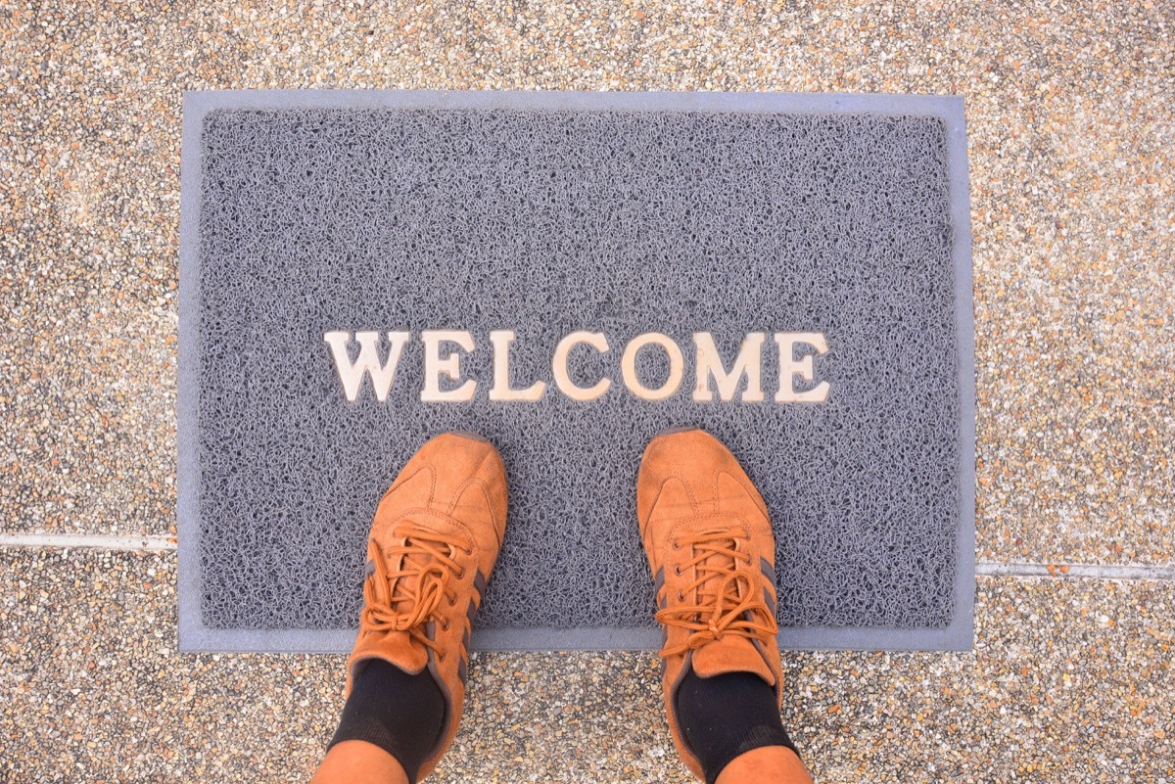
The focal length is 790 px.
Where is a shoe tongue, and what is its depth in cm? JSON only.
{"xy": [730, 659], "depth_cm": 53.7}
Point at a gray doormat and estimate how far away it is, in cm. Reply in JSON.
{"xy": [542, 273], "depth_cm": 59.9}
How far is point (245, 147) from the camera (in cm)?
60.3
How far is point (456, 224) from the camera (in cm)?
60.1
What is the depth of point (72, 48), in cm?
60.8
